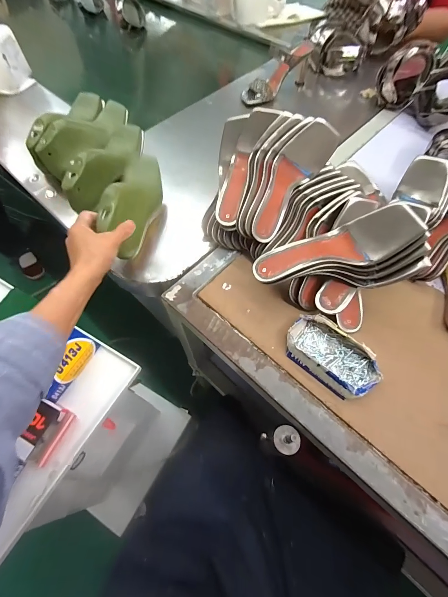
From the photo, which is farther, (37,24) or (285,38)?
(37,24)

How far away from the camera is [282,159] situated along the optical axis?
0.48 m

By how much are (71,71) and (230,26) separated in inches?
50.08

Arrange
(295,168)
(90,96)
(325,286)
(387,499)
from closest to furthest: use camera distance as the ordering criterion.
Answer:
(387,499) → (325,286) → (295,168) → (90,96)

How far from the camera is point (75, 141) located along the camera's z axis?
58.5 cm

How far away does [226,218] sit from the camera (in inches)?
19.22

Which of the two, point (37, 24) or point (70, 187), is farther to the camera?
point (37, 24)

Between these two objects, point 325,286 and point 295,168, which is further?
point 295,168

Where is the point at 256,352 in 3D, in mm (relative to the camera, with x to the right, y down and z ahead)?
(50, 83, 427)

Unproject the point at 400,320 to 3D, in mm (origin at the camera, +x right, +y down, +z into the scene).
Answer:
(292, 37, 462)

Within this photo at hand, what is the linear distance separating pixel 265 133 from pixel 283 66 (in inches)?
16.46

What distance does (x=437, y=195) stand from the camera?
0.49 meters

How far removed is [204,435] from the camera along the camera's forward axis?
0.58 m

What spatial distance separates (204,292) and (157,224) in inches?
7.89

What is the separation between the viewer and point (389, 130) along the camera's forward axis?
693 millimetres

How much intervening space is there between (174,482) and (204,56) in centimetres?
168.1

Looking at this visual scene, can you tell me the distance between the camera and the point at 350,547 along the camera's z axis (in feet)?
1.83

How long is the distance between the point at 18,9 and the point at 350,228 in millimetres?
1953

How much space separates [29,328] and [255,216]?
1.147 feet

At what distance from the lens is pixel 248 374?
411 mm

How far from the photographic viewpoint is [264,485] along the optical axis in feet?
1.74

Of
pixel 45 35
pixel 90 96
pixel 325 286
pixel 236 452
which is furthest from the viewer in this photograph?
pixel 45 35

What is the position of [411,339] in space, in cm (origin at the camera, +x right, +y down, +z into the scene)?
(29.6, 6.4, 43.9)
